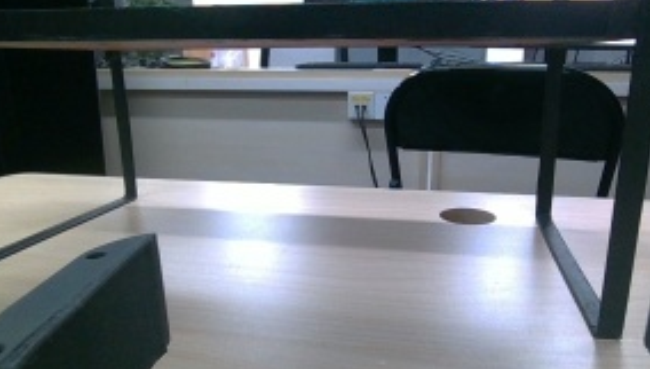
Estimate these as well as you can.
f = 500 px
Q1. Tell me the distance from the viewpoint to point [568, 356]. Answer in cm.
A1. 24.9 cm

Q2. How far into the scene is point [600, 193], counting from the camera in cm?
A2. 99.4 cm

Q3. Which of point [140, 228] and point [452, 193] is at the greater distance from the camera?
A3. Point [452, 193]

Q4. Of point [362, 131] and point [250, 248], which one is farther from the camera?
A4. Point [362, 131]

